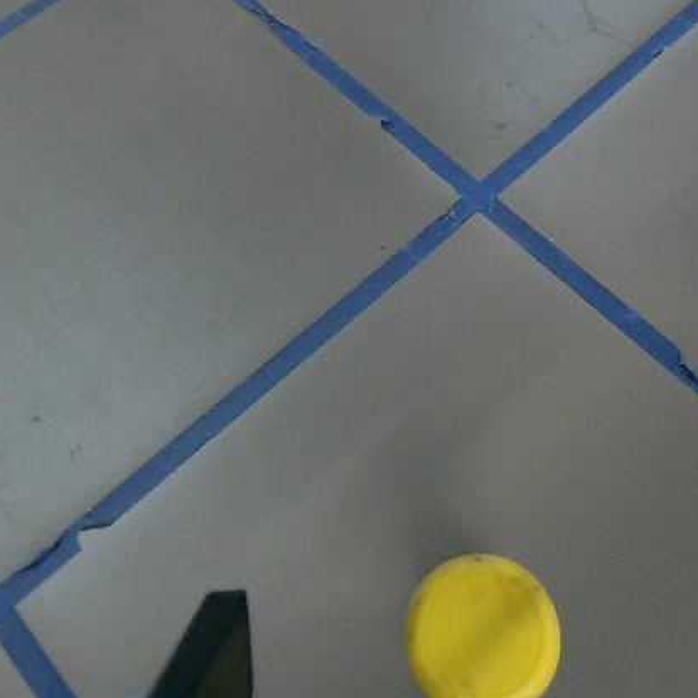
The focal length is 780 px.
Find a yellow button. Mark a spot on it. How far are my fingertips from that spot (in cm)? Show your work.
Where the fingertips would meet: pixel (482, 604), depth ~ 16.0 cm
Yellow button: pixel (483, 626), depth ~ 19.4 cm
Ahead = object depth - fingertip depth = 19.4 - 16.0 = 3.4 cm
Right of the fingertips ~ 0.3 cm
Down from the fingertips ~ 1.8 cm
Straight-line distance = sqrt(ahead**2 + right**2 + down**2) = sqrt(3.4**2 + 0.3**2 + 1.8**2) = 3.9 cm
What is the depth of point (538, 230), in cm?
32.4
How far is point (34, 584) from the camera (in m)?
0.278
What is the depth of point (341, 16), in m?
0.380
